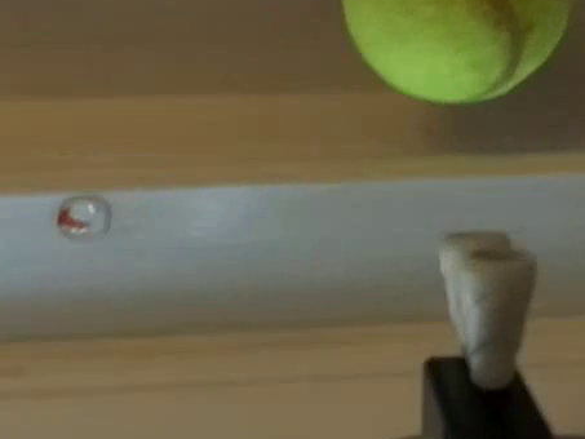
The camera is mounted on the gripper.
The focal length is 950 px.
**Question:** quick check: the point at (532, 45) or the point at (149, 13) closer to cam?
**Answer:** The point at (532, 45).

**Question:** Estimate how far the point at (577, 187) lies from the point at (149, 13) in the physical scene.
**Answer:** About 159 mm.

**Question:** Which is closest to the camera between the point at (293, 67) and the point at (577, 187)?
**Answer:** The point at (577, 187).

